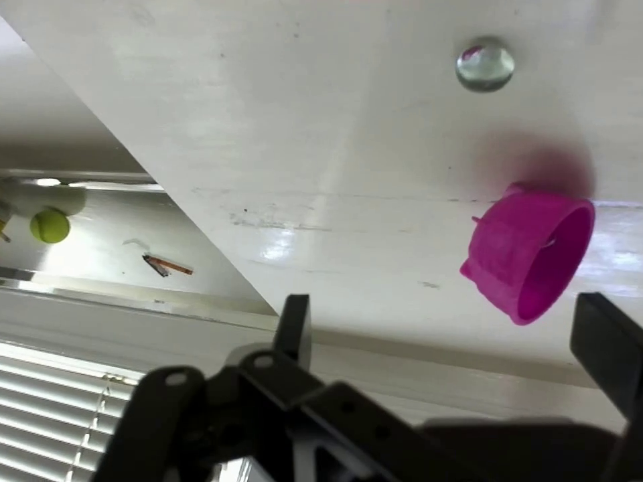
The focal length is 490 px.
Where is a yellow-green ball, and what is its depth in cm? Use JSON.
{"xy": [49, 223], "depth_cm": 86.1}
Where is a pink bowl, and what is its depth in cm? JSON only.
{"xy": [534, 226], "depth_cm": 19.0}
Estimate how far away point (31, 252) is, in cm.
112.1
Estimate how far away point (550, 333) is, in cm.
34.5
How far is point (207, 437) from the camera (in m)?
0.108
